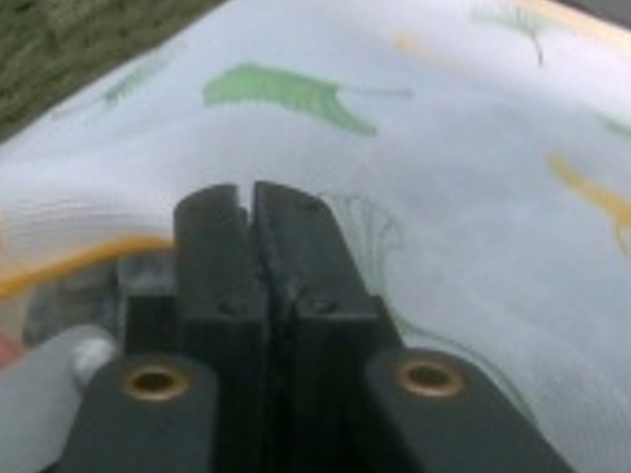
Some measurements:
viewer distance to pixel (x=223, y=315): 7.9 cm
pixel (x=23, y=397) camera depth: 8.2 cm
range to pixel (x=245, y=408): 8.0 cm
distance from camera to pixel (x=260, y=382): 8.1 cm
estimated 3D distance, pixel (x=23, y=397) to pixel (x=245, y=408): 2.4 cm
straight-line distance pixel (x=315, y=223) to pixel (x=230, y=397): 2.7 cm
